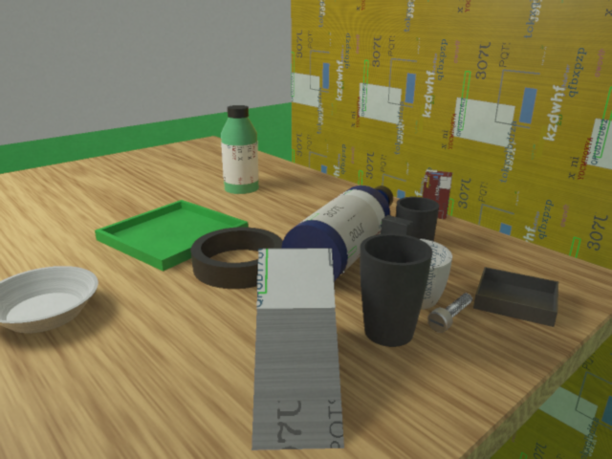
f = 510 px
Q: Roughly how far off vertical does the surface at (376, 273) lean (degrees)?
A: 3
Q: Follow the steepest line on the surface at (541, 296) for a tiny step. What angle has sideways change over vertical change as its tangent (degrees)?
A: 89
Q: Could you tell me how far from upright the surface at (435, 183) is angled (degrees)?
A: 0
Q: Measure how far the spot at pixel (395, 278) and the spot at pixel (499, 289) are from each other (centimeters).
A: 17
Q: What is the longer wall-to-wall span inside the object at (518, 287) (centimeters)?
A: 6
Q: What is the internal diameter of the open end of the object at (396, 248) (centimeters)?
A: 5
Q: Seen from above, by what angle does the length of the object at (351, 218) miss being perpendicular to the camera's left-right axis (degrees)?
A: 29
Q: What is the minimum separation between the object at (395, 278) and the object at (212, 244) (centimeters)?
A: 11
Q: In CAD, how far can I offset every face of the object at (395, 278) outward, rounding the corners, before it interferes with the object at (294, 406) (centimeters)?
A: 2
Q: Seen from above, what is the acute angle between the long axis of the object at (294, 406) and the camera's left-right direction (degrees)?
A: 88
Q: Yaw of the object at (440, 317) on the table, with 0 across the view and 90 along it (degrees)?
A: 47
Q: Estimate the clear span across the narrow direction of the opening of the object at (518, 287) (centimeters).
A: 6
